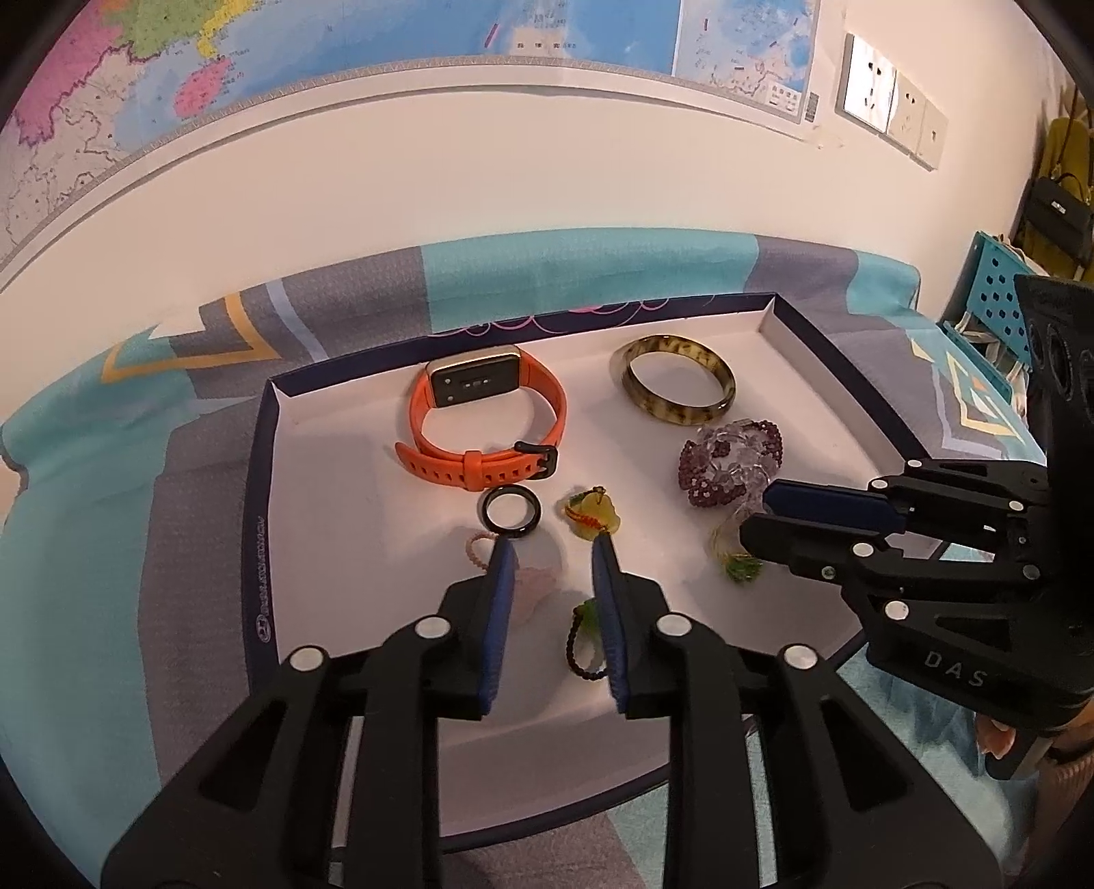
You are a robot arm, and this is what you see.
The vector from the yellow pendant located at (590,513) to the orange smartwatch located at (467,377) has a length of 3.1 inches.
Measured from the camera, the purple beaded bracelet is 6.5 inches away.
